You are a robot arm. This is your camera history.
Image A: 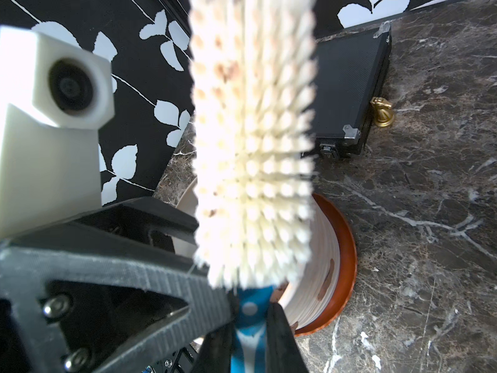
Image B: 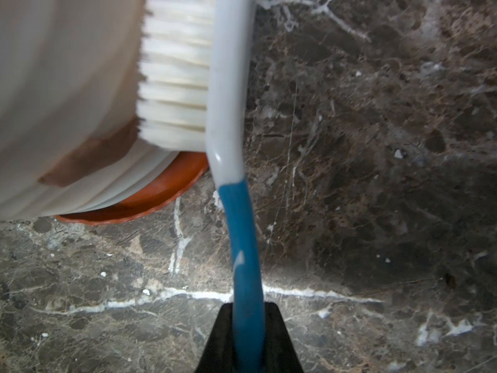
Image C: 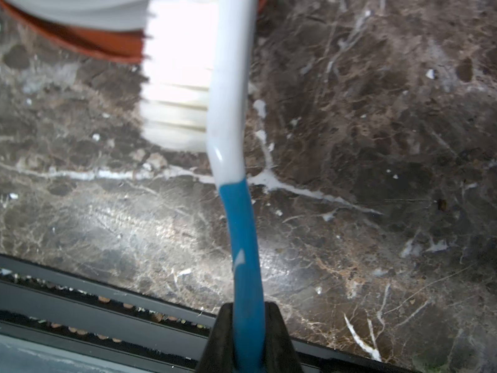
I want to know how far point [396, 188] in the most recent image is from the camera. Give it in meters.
Somewhere near 0.173 meters.
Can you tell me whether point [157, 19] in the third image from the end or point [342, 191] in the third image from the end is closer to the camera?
Point [342, 191] in the third image from the end, it seems.
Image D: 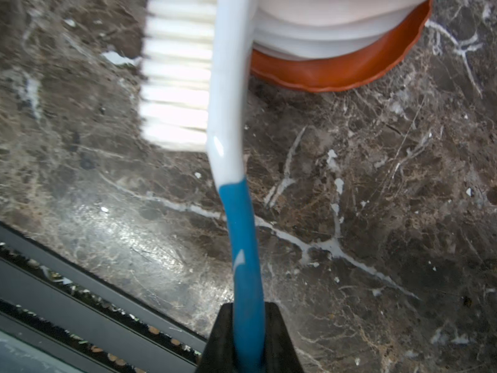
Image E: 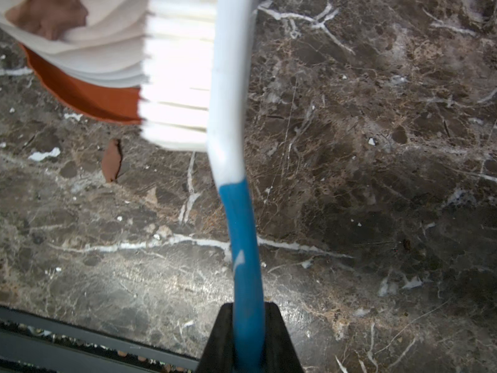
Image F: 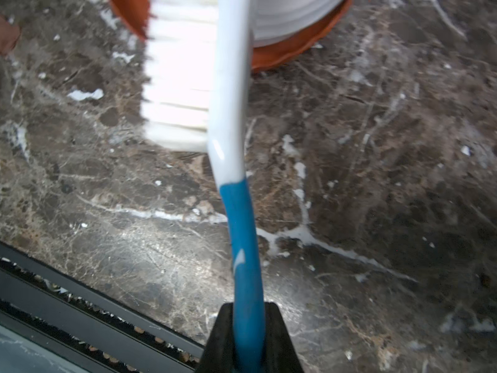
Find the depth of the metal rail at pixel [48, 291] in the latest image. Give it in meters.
Around 0.173 meters.
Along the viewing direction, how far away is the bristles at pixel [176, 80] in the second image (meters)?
Its depth is about 0.071 meters.
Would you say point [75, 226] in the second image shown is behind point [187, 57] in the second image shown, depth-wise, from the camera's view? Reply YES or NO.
YES.
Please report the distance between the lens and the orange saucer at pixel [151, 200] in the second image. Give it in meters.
Roughly 0.155 meters from the viewpoint.
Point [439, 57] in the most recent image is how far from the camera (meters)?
Around 0.178 meters.
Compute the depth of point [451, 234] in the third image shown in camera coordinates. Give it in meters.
Roughly 0.182 meters from the viewpoint.
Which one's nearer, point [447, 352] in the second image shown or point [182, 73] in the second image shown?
Point [182, 73] in the second image shown is closer to the camera.
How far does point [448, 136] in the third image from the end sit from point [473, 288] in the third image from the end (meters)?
0.139 meters or so.
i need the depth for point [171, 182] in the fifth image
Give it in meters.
Around 0.202 meters.
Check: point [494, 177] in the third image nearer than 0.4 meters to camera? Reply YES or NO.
YES.
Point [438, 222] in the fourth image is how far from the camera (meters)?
Around 0.197 meters.
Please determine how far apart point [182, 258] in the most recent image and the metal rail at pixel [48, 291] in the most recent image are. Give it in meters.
It comes to 0.118 meters.
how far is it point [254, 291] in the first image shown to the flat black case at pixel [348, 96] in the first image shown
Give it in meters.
Close to 0.354 meters.
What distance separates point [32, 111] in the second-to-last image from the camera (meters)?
It's roughly 0.204 meters from the lens.
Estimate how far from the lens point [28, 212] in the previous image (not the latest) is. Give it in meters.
0.195 meters.
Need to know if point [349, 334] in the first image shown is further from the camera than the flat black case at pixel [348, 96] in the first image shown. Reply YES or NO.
NO.
